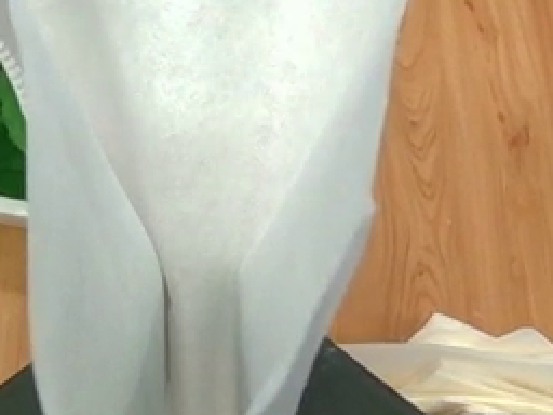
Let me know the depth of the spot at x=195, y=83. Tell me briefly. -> Roughly 82 mm from the viewpoint.
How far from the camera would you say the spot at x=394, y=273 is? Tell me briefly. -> Approximately 609 mm.
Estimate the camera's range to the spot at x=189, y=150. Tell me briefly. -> About 80 mm from the camera.
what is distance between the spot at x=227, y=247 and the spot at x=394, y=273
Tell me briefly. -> Close to 539 mm.
